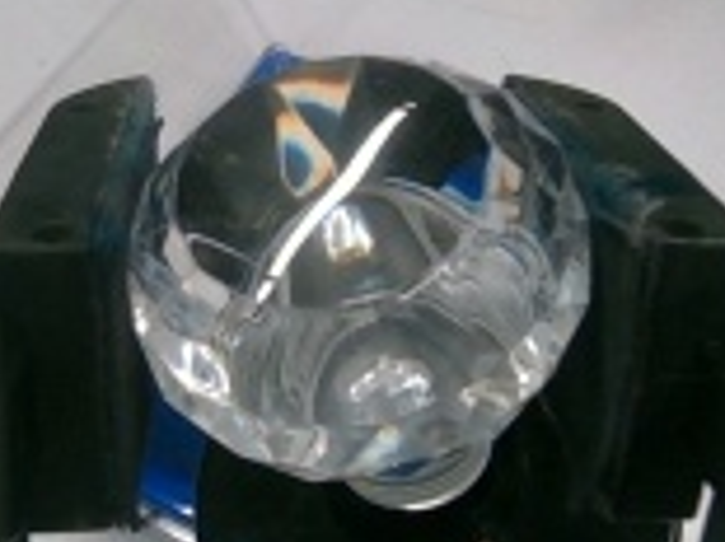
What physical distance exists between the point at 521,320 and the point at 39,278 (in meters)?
0.04

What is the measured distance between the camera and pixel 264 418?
86 mm

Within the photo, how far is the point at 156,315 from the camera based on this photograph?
3.50 inches

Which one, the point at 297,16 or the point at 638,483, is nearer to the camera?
the point at 638,483

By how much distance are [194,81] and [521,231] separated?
20.7 centimetres

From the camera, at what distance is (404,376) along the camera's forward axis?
8.5cm

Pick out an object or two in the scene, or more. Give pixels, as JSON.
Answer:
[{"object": "stamp", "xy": [357, 282]}]

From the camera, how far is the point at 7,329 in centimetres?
7.8

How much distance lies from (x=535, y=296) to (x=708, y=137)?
0.691 ft

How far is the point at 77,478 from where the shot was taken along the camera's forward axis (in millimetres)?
84

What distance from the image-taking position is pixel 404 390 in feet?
0.28

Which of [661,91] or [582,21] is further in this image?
[582,21]

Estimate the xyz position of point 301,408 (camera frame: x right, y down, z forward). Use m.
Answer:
(-0.005, 0.011, 0.086)

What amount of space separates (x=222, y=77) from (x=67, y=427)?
0.22 meters

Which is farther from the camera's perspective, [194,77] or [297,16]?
[297,16]

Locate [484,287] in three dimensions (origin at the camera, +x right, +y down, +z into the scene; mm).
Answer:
(10, 1, 86)

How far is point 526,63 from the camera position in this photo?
30.3 centimetres

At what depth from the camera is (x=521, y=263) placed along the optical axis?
0.09 meters
